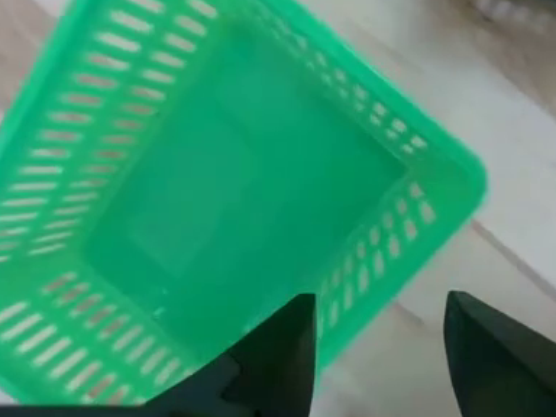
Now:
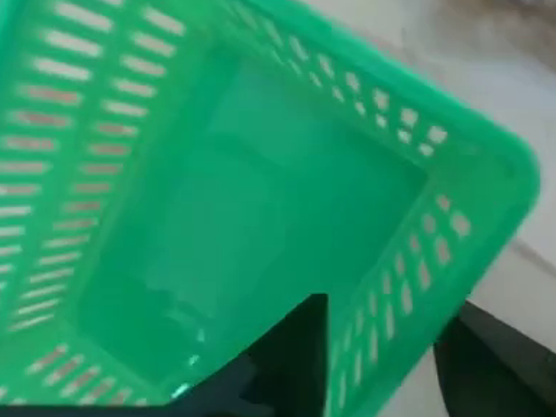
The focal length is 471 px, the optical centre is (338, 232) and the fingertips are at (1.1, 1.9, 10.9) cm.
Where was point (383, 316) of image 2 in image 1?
[357, 275]
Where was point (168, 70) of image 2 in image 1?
[197, 46]
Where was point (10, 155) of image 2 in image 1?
[67, 108]
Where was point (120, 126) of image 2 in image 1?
[151, 90]
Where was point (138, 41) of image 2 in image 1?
[180, 22]
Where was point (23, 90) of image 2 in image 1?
[88, 57]
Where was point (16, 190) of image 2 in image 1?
[64, 136]
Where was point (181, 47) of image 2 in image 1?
[210, 27]
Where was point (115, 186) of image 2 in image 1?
[137, 139]
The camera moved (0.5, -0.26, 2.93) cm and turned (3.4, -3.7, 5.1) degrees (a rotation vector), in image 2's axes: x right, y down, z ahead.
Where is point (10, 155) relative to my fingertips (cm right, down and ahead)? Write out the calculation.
Same point in image 1: (67, 108)
Lens distortion: small
Corrected for the turn = (67, 108) rotated by (-3.4, 3.7, -5.1) degrees = (101, 163)
Parallax in x = 101 - 10 = 91 px
Pixels from centre = 101 - 338 = -237 px
Depth = (focal length * move right - pixels from centre * move ahead) / parallax = (471 * 0.5 - (-237) * 2.93) / 91 = (235.5 - (-694.41)) / 91 = 929.91 / 91 = 10.2 cm
Right of the camera = (x - centre x) * depth / focal length = (10 - 338) * 10.2 / 471 = -7.1 cm
Down from the camera = (y - centre y) * depth / focal length = (155 - 232) * 10.2 / 471 = -1.7 cm
From the fingertips = (right, down, depth) - fingertips = (-7.1, -1.7, 10.2) - (1.1, 1.9, 10.9) = (-8.2, -3.6, -0.7) cm
Between the fingers? no
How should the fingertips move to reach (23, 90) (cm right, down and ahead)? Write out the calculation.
Same point in image 1: (88, 57)
Lens distortion: small
Corrected for the turn = (88, 57) rotated by (-3.4, 3.7, -5.1) degrees = (117, 113)
Parallax in x = 117 - 23 = 94 px
Pixels from centre = 117 - 338 = -221 px
Depth = (focal length * move right - pixels from centre * move ahead) / parallax = (471 * 0.5 - (-221) * 2.93) / 94 = (235.5 - (-647.53)) / 94 = 883.03 / 94 = 9.4 cm
Right of the camera = (x - centre x) * depth / focal length = (23 - 338) * 9.4 / 471 = -6.3 cm
Down from the camera = (y - centre y) * depth / focal length = (90 - 232) * 9.4 / 471 = -2.8 cm
From the fingertips = (right, down, depth) - fingertips = (-6.3, -2.8, 9.4) - (1.1, 1.9, 10.9) = (-7.4, -4.7, -1.5) cm
Between the fingers? no
